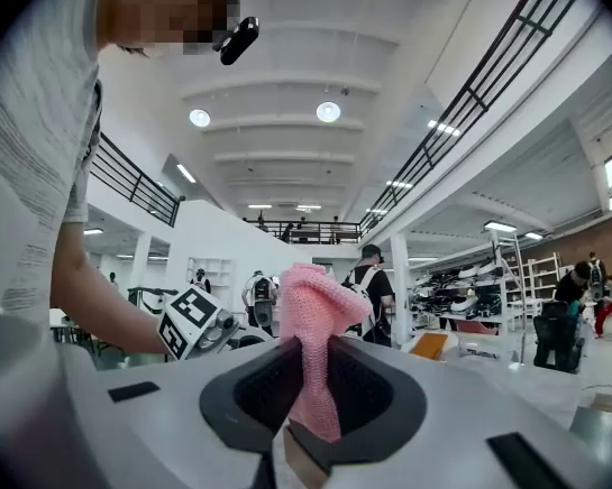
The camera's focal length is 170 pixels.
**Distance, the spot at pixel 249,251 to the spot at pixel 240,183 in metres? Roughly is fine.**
4.7 m

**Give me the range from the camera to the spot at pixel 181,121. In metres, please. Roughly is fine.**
4.1 m

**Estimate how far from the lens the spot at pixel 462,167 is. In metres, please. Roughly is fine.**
1.6 m

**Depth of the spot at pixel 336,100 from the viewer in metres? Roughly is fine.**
4.1 m

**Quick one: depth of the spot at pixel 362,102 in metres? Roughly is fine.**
4.1 m

